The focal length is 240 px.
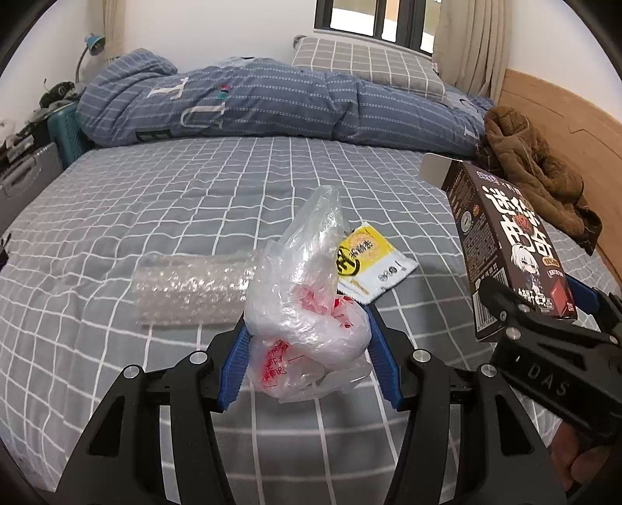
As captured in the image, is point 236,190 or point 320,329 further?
point 236,190

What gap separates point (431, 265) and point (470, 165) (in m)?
0.147

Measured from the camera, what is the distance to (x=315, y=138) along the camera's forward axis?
0.674 meters

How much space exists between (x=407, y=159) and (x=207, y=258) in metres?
0.648

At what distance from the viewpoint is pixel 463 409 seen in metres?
0.057

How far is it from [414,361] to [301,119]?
0.693m

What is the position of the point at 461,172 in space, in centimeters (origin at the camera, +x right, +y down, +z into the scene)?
(13.5, -7.3, 17.1)

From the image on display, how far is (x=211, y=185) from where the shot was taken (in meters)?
0.397

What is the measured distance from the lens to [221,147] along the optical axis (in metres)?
0.572

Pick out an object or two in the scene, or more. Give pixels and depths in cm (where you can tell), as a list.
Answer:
- brown jacket [537, 171]
- checked bed sheet [175, 187]: 38.8 cm
- wooden headboard [575, 128]
- folded blue quilt [253, 101]: 56.5 cm
- crumpled clear plastic bag [307, 295]
- checked pillow [369, 66]: 67.5 cm

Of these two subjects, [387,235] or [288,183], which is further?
[288,183]

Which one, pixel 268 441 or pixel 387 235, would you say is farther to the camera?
pixel 387 235

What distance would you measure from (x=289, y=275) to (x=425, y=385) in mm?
64

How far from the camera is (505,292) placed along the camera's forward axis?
98mm

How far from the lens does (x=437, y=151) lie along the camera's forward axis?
0.737 metres

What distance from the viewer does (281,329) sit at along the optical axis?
8.6 cm

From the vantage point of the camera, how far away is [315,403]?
0.154 metres

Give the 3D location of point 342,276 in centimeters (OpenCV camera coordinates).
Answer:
(3.4, 2.1, 23.9)
